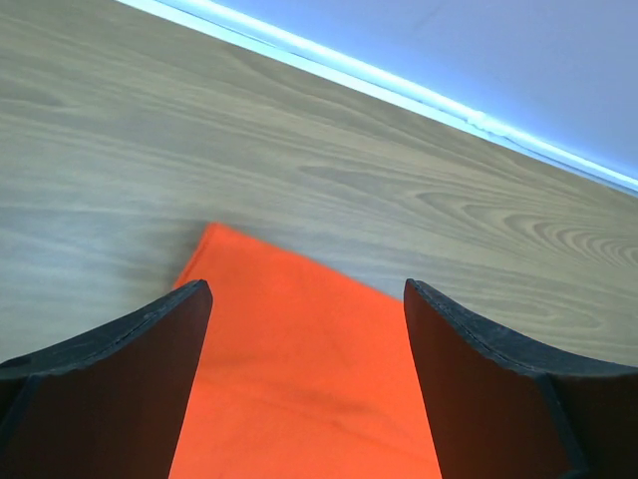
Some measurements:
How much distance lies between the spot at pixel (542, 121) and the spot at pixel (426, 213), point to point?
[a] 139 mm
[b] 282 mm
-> a
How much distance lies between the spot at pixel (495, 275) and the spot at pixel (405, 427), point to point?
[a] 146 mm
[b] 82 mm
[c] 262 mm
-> a
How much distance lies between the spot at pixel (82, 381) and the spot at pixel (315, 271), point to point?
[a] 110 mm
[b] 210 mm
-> b
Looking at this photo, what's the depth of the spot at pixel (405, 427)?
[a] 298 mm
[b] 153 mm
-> a
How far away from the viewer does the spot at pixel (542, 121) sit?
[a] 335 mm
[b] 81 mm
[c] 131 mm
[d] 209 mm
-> a
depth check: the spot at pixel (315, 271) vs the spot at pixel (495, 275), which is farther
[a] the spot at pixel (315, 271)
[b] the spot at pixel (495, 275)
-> b
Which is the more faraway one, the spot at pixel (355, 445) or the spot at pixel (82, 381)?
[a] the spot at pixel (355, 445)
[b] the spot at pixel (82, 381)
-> a
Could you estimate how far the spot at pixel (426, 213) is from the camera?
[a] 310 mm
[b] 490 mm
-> a
